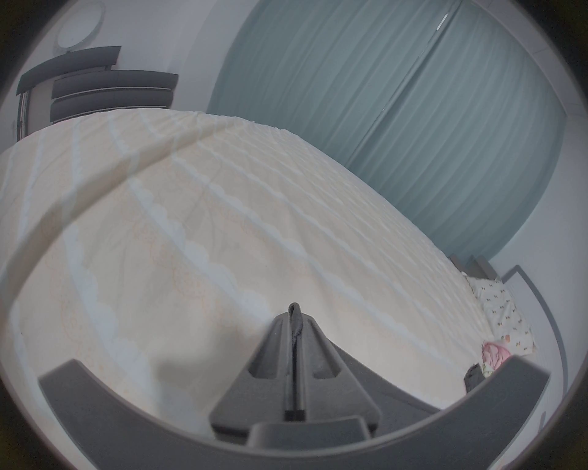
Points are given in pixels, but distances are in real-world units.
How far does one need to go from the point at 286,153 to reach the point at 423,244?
69.6 centimetres

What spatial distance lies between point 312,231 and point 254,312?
0.133m

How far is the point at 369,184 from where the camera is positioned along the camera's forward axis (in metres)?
1.152

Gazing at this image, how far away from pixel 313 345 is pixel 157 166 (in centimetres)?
24.2

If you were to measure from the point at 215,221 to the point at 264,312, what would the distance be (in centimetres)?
9.3

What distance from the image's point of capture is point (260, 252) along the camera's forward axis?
0.143 meters

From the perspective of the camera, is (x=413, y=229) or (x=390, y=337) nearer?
(x=390, y=337)

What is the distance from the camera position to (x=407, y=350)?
0.135m

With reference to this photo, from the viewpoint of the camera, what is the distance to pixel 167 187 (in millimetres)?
139

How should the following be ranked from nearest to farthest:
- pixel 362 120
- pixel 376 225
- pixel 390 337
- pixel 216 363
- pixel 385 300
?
pixel 216 363, pixel 390 337, pixel 385 300, pixel 376 225, pixel 362 120

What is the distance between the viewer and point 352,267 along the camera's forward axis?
19.7cm

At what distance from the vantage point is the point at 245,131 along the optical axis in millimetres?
450

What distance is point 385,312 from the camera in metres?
0.165

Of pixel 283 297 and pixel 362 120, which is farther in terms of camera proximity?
pixel 362 120

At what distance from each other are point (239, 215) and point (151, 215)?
0.084 metres

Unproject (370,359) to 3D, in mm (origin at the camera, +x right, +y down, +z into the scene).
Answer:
(70, 112, 112)

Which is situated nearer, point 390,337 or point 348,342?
point 348,342

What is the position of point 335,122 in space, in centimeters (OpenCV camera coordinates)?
(32.6, -87.2, 105.9)

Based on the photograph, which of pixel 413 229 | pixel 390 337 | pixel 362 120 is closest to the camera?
pixel 390 337

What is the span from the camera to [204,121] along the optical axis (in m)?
0.330

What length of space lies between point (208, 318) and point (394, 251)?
0.367 meters

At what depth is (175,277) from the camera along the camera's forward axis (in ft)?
0.295

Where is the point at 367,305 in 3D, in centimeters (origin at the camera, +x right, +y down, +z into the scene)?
(8.3, 7.9, 15.9)
